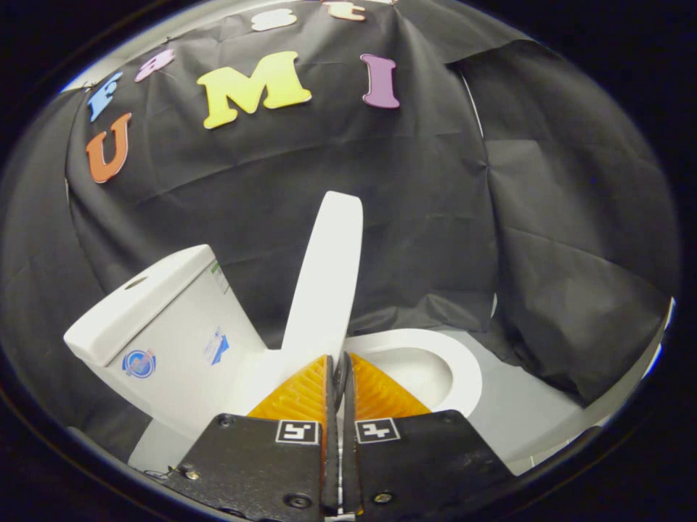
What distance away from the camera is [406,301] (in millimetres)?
1131

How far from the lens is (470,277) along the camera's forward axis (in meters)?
1.031

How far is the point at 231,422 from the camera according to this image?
0.187 feet

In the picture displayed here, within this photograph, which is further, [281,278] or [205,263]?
[281,278]

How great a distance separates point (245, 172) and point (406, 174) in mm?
614

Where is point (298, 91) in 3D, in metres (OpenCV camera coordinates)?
(-0.166, -0.687, 0.590)

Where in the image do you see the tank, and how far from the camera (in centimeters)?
(170,341), 23.2 centimeters

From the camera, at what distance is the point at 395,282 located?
3.540ft

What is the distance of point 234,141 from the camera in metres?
0.654

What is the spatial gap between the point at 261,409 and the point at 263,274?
92.7 centimetres

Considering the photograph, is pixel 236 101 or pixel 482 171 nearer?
pixel 236 101

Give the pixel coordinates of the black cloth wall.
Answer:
[375, 182]

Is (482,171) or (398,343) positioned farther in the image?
(482,171)

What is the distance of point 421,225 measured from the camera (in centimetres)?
95.6

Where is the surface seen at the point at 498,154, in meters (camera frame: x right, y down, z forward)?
(0.572, -0.463, 0.651)

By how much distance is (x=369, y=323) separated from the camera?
116.4 centimetres

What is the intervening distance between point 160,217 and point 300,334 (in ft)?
3.137

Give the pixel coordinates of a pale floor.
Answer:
(520, 412)

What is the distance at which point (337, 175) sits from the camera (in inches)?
32.05

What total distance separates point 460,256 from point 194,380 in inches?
42.60
